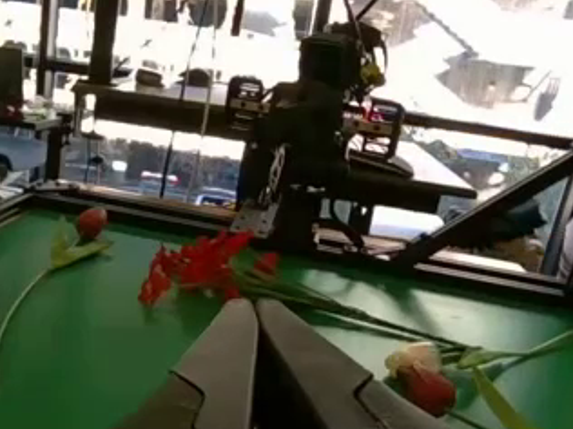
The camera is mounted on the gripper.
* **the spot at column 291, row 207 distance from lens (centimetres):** 77.6
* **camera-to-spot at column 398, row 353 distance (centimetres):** 54.2
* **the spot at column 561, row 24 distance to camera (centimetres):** 346.2
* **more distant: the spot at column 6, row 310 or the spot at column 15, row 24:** spot at column 15, row 24
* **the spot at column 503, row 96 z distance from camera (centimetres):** 358.7
